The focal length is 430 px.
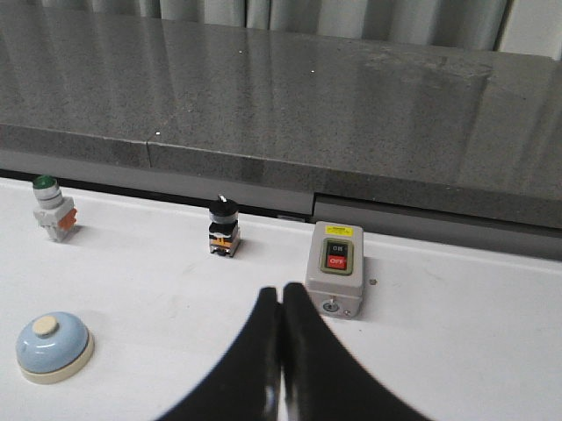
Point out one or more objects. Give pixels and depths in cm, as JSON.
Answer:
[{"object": "bell", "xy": [54, 345], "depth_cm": 37.7}]

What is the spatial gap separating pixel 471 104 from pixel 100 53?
682mm

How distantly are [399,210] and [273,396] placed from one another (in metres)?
0.52

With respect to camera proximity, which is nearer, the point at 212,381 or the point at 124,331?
the point at 212,381

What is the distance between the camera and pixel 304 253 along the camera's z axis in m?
0.54

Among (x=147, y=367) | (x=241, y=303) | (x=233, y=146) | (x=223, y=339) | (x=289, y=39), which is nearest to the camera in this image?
(x=147, y=367)

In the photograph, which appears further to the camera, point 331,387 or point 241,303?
point 241,303

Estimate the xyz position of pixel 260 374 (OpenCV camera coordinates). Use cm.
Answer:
(-0.3, 2.9, 7.3)

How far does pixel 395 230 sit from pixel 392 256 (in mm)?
49

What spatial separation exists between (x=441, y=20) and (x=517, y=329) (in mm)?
816

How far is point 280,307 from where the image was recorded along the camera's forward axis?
0.10 metres

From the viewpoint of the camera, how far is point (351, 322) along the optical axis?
1.502 ft

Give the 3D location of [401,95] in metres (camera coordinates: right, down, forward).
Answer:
(0.212, -0.181, 0.746)

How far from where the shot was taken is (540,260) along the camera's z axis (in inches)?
21.78

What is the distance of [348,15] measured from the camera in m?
1.06

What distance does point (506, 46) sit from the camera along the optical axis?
1.01 metres

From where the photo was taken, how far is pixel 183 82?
2.425 feet

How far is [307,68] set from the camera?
0.83m
